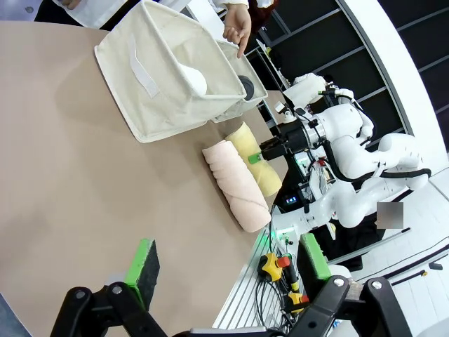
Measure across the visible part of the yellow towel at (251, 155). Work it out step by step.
True size ≈ 20.9 cm
Edge pixels: (235, 131), (276, 191)
Size in pixels = √((276 − 235)² + (191 − 131)²) = 73 px
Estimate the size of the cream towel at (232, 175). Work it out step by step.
True size ≈ 20.8 cm
Edge pixels: (216, 144), (260, 228)
Size in pixels = √((260 − 216)² + (228 − 144)²) = 95 px
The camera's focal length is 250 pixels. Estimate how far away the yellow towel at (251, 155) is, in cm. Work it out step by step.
Distance from the camera = focal length × true size ÷ size in pixels = 250 × 20.9 ÷ 73 = 71.6 cm
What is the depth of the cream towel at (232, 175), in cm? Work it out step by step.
Distance from the camera = focal length × true size ÷ size in pixels = 250 × 20.8 ÷ 95 = 54.7 cm
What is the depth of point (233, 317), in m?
0.629
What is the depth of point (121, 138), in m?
0.381
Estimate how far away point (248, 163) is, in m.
0.707
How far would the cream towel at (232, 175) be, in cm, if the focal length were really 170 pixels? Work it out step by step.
Distance from the camera = focal length × true size ÷ size in pixels = 170 × 20.8 ÷ 95 = 37.2 cm
